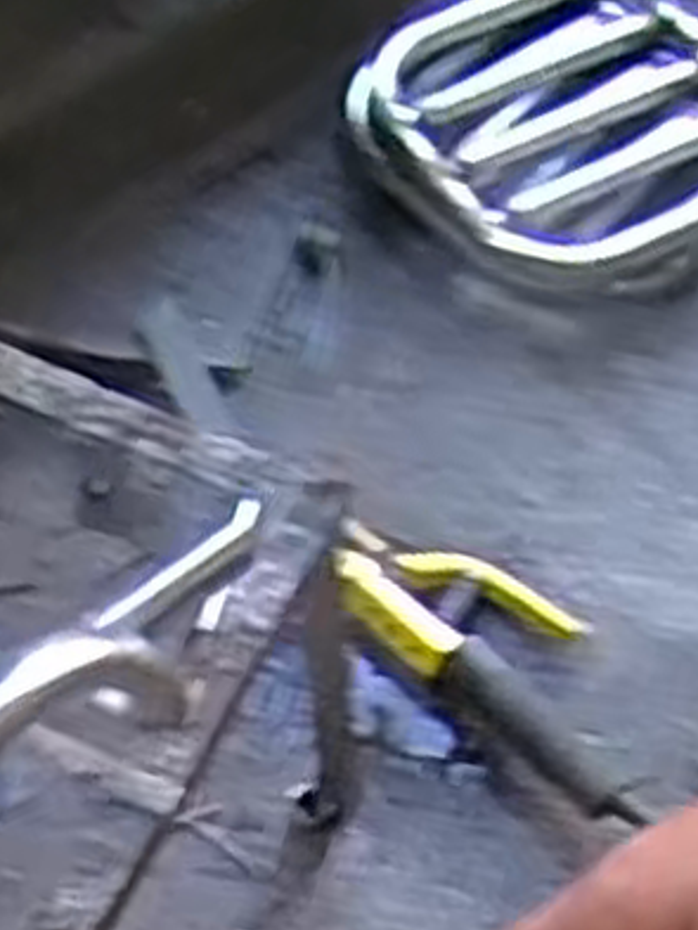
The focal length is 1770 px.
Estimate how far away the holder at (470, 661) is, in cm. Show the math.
Opposite edges: (334, 550), (646, 823)
True span ≈ 23.7 cm
Span in pixels = √((646 - 334)² + (823 - 550)²) = 415 px
Depth = focal length · true span / span in pixels = 1770 · 23.7 / 415 = 101.1 cm
